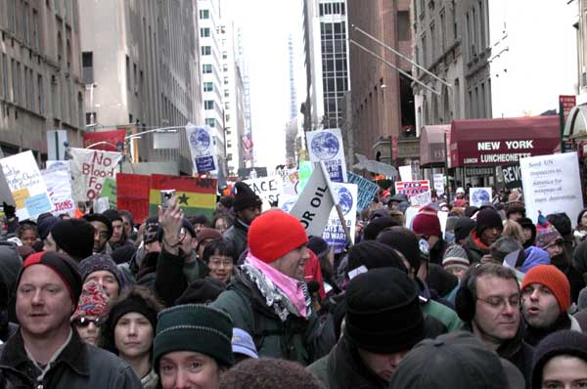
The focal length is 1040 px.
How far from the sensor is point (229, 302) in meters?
5.12

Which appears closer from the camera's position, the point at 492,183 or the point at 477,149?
the point at 477,149

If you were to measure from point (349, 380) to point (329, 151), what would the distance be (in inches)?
498

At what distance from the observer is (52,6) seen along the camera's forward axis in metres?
43.7

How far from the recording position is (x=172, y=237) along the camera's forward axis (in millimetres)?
6465

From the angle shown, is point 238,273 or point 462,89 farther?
point 462,89

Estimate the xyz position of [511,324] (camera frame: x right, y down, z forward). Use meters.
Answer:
(1.06, 0.63, 5.07)

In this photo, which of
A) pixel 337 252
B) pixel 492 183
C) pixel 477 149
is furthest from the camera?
pixel 492 183

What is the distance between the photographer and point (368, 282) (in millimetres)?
4121

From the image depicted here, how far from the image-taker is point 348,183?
47.0 feet

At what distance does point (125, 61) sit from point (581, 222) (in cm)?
5092

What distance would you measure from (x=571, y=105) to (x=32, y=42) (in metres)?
24.5

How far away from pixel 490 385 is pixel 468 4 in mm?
40844

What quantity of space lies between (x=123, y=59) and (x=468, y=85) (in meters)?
24.1

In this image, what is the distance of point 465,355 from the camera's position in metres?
2.86

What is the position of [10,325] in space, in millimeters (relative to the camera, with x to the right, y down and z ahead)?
(-1515, 704, 5582)

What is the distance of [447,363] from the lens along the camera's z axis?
111 inches

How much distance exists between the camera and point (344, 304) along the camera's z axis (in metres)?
4.75

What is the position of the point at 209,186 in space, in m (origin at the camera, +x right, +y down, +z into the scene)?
(-1.23, -0.12, 15.39)

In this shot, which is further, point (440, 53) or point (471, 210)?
point (440, 53)

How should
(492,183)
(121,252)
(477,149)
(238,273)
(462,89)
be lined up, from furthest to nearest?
(462,89)
(492,183)
(477,149)
(121,252)
(238,273)

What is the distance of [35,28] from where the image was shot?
41.0 meters

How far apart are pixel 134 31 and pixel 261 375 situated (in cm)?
6470
